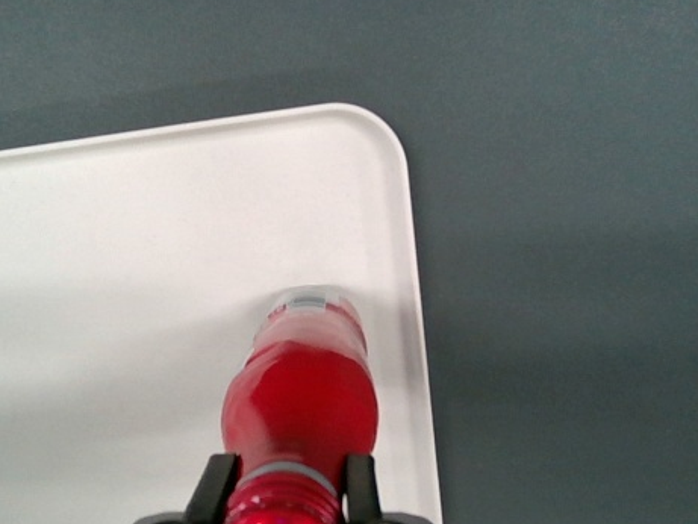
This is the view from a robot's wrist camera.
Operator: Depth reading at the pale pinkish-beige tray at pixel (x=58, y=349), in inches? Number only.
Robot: 11.7
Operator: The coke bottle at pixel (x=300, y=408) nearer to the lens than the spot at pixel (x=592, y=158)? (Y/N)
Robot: Y
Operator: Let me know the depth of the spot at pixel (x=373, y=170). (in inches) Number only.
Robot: 11.2
